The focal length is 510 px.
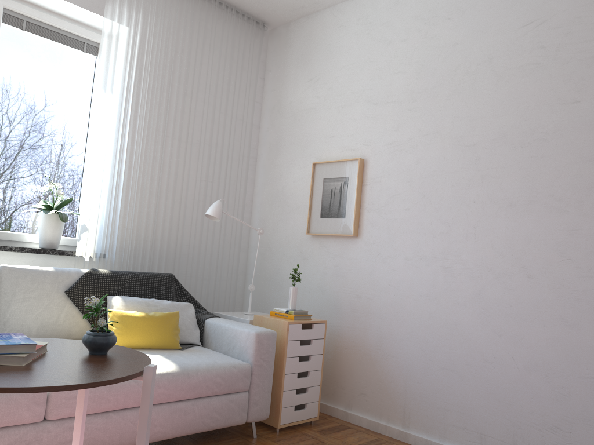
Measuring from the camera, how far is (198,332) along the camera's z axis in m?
3.04

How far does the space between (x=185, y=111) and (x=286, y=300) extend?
1.56 metres

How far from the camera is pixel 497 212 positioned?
2.78 meters

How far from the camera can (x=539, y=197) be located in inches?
104

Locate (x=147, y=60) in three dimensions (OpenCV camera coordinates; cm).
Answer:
(-100, -114, 343)

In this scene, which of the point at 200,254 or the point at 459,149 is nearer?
the point at 459,149

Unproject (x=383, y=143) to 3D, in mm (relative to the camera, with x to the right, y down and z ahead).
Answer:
(566, -576, 3359)

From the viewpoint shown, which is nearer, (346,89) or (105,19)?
(105,19)

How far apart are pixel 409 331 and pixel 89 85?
8.72ft

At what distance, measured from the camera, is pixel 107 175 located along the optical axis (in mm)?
3247

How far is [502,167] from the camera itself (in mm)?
2789

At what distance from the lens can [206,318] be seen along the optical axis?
3.12 meters

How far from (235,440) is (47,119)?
2.31 m

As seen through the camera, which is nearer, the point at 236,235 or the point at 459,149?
the point at 459,149

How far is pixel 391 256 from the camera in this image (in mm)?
3221

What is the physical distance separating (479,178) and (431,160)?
1.08ft

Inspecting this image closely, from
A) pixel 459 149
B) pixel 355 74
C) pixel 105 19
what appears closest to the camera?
pixel 459 149

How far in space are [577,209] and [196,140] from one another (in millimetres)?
2488

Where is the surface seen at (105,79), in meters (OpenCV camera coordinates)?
(-1.20, -0.96, 3.24)

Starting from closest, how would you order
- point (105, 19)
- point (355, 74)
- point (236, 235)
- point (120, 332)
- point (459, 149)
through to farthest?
1. point (120, 332)
2. point (459, 149)
3. point (105, 19)
4. point (355, 74)
5. point (236, 235)

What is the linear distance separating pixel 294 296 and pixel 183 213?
3.49 ft

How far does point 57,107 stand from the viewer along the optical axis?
11.0 feet

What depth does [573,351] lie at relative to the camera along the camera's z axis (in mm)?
2450
